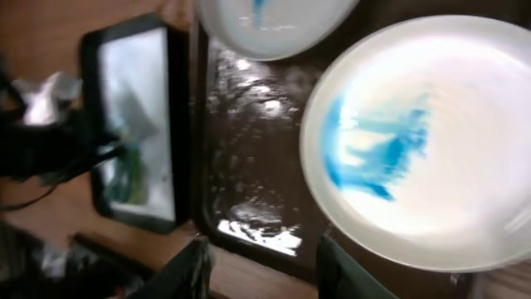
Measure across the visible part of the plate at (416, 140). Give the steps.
Actual span ≈ 20.1 cm
Edges: (415, 19), (415, 267)
Apparent span = 267 - 19 = 248 px
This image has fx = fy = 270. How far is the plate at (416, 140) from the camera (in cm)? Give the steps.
Distance = focal length · actual span / apparent span = 270 · 20.1 / 248 = 21.9 cm
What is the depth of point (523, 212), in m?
0.19
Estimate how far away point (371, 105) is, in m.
0.23
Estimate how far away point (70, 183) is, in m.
0.52
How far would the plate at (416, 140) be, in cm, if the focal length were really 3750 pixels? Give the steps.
Distance = focal length · actual span / apparent span = 3750 · 20.1 / 248 = 303.9 cm
